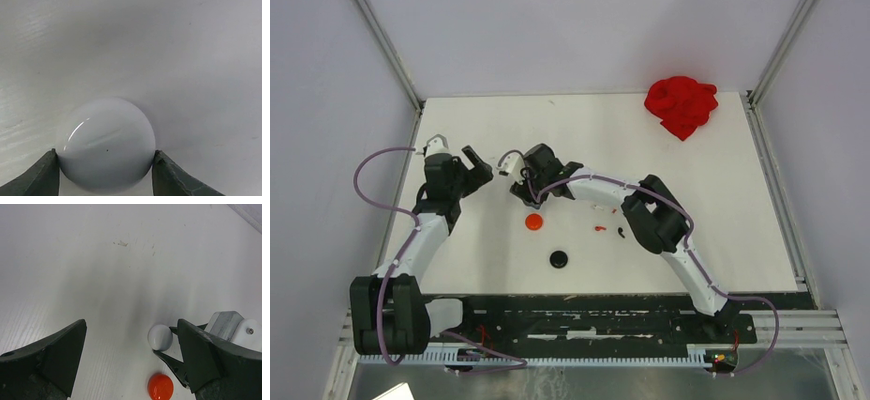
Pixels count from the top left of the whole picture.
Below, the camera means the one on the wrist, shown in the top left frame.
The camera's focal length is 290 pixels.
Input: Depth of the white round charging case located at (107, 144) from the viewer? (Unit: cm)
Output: The camera is 13.7 centimetres from the white round charging case located at (107, 144).
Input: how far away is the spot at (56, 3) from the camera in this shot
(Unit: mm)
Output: I'd say 145 millimetres.
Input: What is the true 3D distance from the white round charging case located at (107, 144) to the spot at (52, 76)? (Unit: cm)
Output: approx 4.4 centimetres
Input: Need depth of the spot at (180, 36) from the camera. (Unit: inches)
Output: The camera is 6.1 inches from the spot at (180, 36).
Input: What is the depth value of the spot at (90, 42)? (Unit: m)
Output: I'd estimate 0.148 metres.
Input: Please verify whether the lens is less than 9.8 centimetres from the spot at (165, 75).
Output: No
